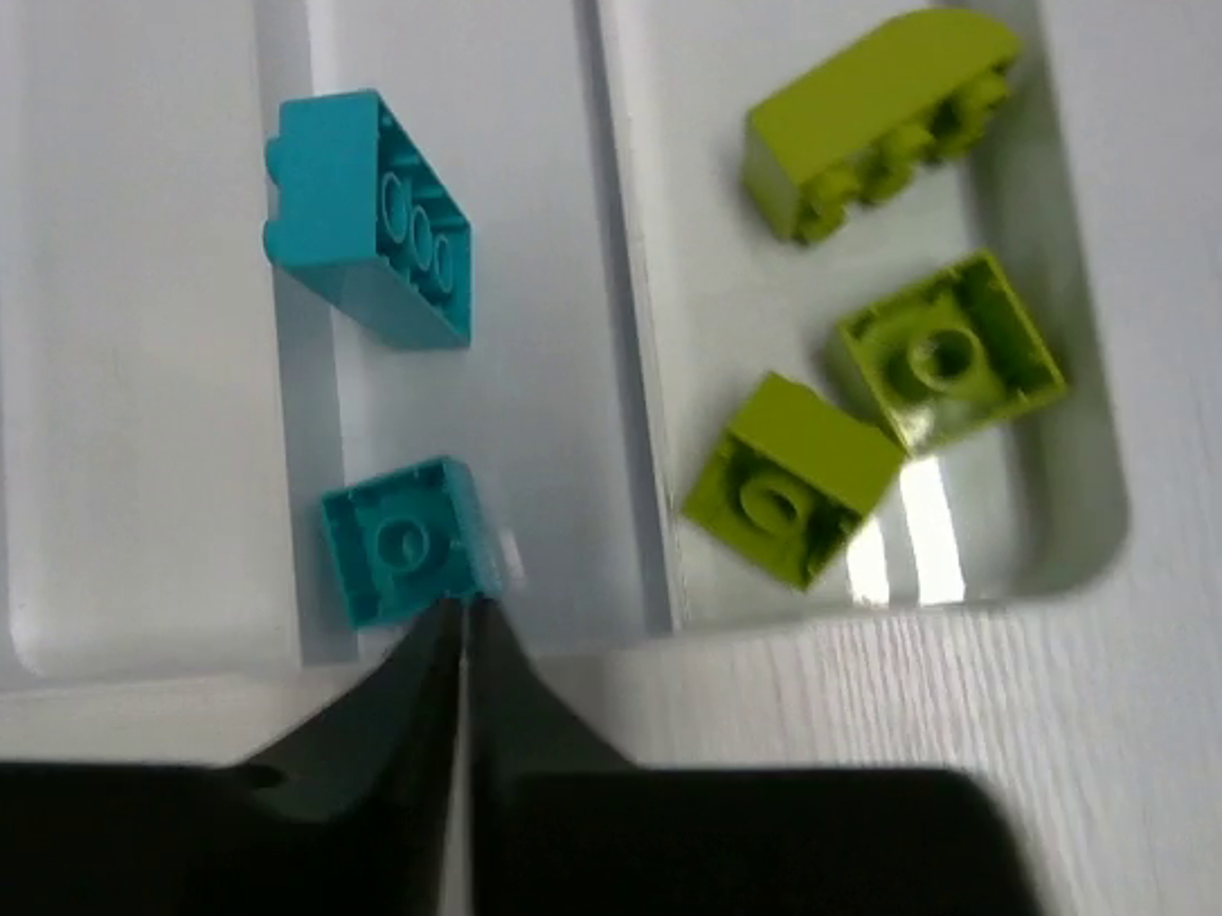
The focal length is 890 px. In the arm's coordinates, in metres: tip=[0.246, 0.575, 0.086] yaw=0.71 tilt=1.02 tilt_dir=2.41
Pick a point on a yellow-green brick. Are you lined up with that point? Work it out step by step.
Yellow-green brick: at (914, 91)
Going straight down, the gripper lands at: (531, 623)
Error right in the image: about 0.081 m
Error up in the image: about 0.100 m
Image right, in the arm's axes = (cos(yaw), sin(yaw)) = (cos(0.71), sin(0.71)) = (0.758, 0.652)
Image up, in the arm's axes = (-sin(yaw), cos(yaw)) = (-0.652, 0.758)
Move = error right * image right + error up * image up = 0.081 * (0.758, 0.652) + 0.100 * (-0.652, 0.758) = (-0.004, 0.129) m
Goal = tip + move = (0.246, 0.575) + (-0.004, 0.129) = (0.242, 0.704) m
Distance to move = sqrt((-0.004)^2 + 0.129^2) = 0.129 m
Lined up (within 0.02 m)? 0.129 >= 0.02, so no
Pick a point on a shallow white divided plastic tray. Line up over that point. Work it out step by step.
Shallow white divided plastic tray: at (124, 408)
Going straight down, the gripper lands at: (531, 623)
Error right in the image: about -0.112 m
Error up in the image: about 0.057 m
Image right, in the arm's axes = (cos(yaw), sin(yaw)) = (cos(0.71), sin(0.71)) = (0.758, 0.652)
Image up, in the arm's axes = (-sin(yaw), cos(yaw)) = (-0.652, 0.758)
Move = error right * image right + error up * image up = -0.112 * (0.758, 0.652) + 0.057 * (-0.652, 0.758) = (-0.122, -0.030) m
Goal = tip + move = (0.246, 0.575) + (-0.122, -0.030) = (0.124, 0.545) m
Distance to move = sqrt((-0.122)^2 + (-0.030)^2) = 0.126 m
Lined up before the move (within 0.02 m)? 0.126 >= 0.02, so no
